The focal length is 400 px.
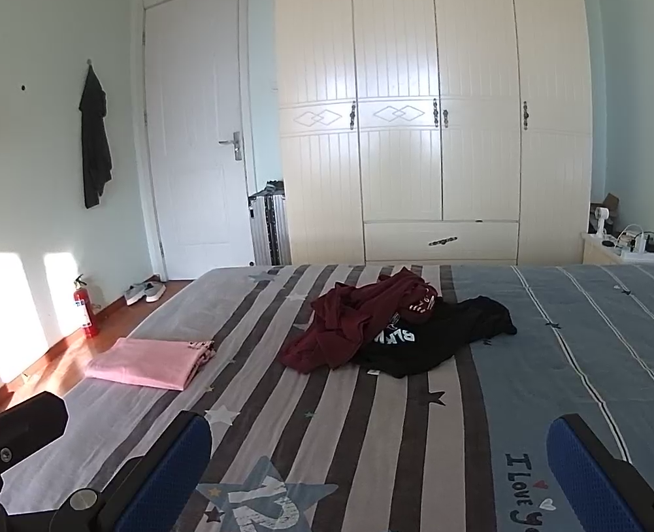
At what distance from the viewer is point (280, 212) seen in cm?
220.9

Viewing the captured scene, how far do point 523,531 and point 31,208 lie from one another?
246.8 centimetres

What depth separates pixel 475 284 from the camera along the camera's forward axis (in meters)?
1.222

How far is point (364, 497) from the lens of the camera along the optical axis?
0.493 metres

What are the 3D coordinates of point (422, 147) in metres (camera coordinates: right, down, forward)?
(0.450, -0.579, 1.867)

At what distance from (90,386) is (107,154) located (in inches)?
80.78

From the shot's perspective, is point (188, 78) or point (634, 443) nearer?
point (634, 443)

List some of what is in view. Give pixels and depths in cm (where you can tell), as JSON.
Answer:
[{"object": "pink garment", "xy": [151, 360], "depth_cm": 88.9}, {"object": "dark red garment", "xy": [349, 325]}, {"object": "black garment", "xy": [434, 335], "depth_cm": 88.4}]

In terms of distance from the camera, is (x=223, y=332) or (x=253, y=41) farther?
(x=253, y=41)

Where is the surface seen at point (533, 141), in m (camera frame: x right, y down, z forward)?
(1.001, -0.635, 1.751)

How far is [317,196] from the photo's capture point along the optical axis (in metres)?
2.036

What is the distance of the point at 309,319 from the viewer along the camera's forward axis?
42.59 inches

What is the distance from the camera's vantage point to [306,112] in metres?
1.912

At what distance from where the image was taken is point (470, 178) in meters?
1.868

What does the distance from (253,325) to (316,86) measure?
1.313 meters

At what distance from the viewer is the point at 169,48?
244.7 cm

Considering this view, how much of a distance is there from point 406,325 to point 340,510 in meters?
0.522

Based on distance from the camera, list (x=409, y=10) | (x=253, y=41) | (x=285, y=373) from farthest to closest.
(x=253, y=41) > (x=409, y=10) > (x=285, y=373)
